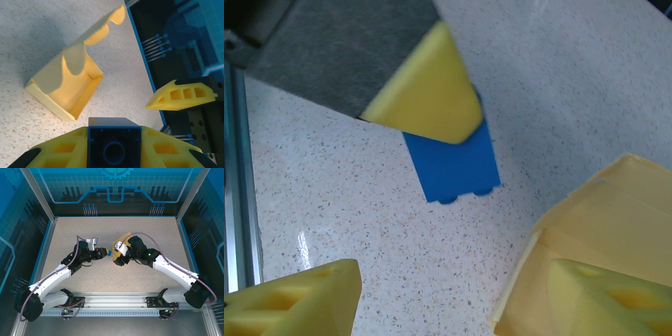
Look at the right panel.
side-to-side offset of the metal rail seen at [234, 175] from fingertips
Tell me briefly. Just about 265mm left.
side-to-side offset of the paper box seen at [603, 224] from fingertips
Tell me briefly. Just about 121mm right.
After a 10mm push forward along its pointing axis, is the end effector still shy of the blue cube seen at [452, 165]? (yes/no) Yes.
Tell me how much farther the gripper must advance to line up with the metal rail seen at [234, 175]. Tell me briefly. Looks like 225mm.
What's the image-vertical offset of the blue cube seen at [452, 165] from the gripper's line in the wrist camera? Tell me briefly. Roughly 28mm up.
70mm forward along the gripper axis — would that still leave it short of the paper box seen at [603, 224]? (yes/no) Yes.
